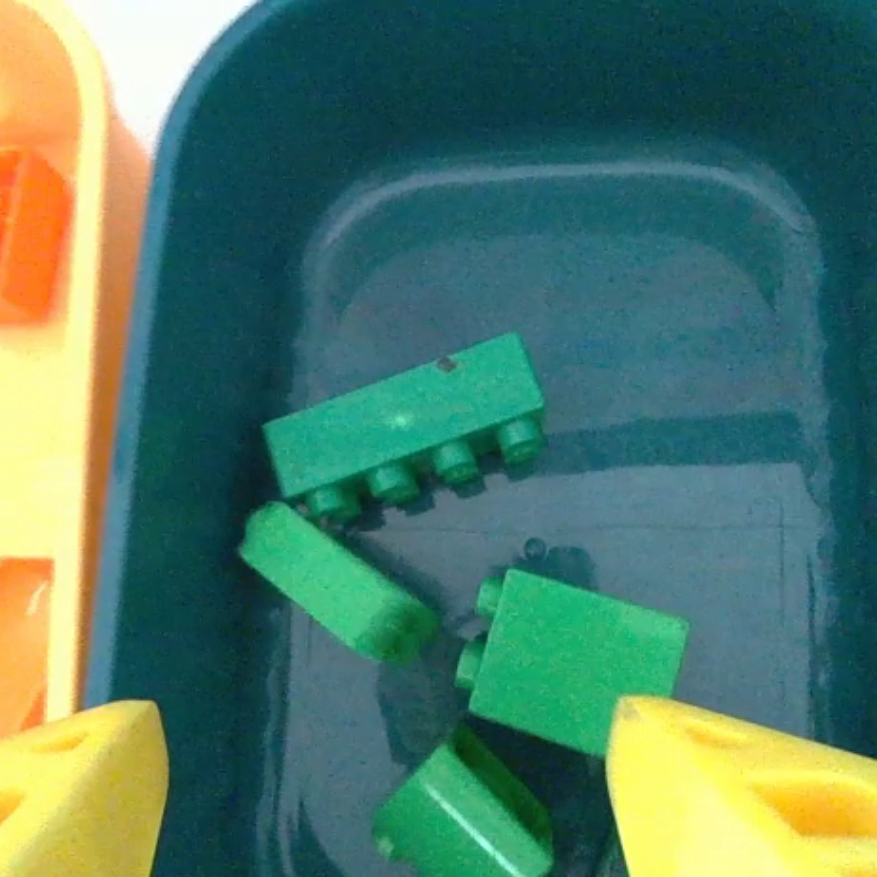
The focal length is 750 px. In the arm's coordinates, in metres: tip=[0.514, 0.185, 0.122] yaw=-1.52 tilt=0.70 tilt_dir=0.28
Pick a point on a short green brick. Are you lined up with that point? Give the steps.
Short green brick: pixel (462, 826)
Spot straight below the gripper: (456, 680)
Error right in the image ≈ 0.002 m
Error up in the image ≈ -0.028 m
Image right, in the arm's axes = (cos(yaw), sin(yaw)) = (cos(-1.52), sin(-1.52)) = (0.051, -0.999)
Image up, in the arm's axes = (-sin(yaw), cos(yaw)) = (0.999, 0.051)
Move = error right × image right + error up × image up = 0.002 × (0.051, -0.999) + (-0.028) × (0.999, 0.051) = (-0.028, -0.003) m
Goal = tip + move = (0.514, 0.185) + (-0.028, -0.003) = (0.486, 0.182) m
Length of the move = √((-0.028)² + (-0.003)²) = 0.028 m
Lined up (within 0.02 m)? 0.028 ≥ 0.02, so no
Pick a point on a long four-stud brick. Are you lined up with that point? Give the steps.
Long four-stud brick: pixel (405, 452)
Spot straight below the gripper: (456, 680)
Error right in the image ≈ -0.007 m
Error up in the image ≈ 0.051 m
Image right, in the arm's axes = (cos(yaw), sin(yaw)) = (cos(-1.52), sin(-1.52)) = (0.051, -0.999)
Image up, in the arm's axes = (-sin(yaw), cos(yaw)) = (0.999, 0.051)
Move = error right × image right + error up × image up = -0.007 × (0.051, -0.999) + 0.051 × (0.999, 0.051) = (0.051, 0.010) m
Goal = tip + move = (0.514, 0.185) + (0.051, 0.010) = (0.565, 0.195) m
Length of the move = √(0.051² + 0.010²) = 0.052 m
Lined up (within 0.02 m)? 0.052 ≥ 0.02, so no
